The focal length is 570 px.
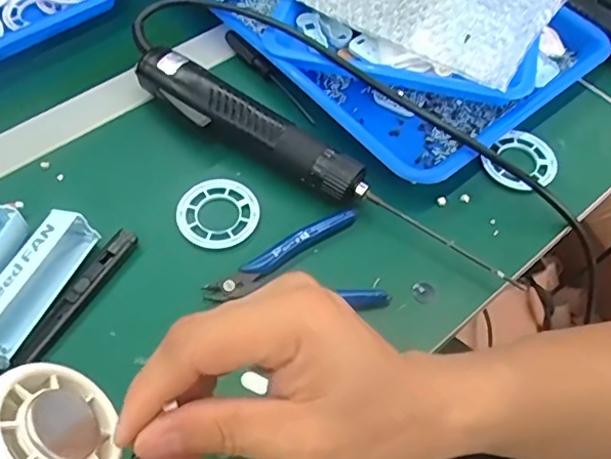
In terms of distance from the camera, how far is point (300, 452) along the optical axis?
0.719ft

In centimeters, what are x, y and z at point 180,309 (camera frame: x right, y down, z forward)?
(-8.2, 5.3, 37.4)

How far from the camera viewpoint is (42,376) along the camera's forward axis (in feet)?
0.75

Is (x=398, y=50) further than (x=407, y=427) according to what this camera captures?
Yes

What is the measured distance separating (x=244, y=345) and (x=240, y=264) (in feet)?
0.59

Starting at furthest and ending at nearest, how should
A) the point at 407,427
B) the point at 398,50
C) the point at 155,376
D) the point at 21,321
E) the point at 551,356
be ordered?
1. the point at 398,50
2. the point at 21,321
3. the point at 551,356
4. the point at 407,427
5. the point at 155,376

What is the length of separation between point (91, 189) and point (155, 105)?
8.8 centimetres

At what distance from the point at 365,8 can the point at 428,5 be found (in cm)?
5.3

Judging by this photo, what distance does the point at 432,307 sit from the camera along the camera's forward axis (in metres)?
0.43

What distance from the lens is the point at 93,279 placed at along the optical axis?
373 mm

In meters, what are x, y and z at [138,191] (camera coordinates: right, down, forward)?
(-0.122, -0.028, 0.418)

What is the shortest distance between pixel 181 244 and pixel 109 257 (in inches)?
1.92

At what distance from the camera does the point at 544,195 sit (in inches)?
16.20

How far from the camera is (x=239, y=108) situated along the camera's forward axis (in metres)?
0.42

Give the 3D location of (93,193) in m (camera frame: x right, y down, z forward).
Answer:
(-0.156, -0.027, 0.421)

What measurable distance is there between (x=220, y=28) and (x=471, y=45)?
8.42 inches

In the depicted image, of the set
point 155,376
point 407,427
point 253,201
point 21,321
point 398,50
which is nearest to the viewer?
point 155,376

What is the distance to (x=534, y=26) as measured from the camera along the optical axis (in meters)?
0.45

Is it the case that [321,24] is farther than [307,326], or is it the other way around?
[321,24]

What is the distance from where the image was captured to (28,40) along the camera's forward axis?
0.50 metres

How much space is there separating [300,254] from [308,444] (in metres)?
0.19

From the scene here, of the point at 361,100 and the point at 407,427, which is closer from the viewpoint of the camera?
the point at 407,427

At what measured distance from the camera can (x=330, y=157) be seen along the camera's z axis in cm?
40.5
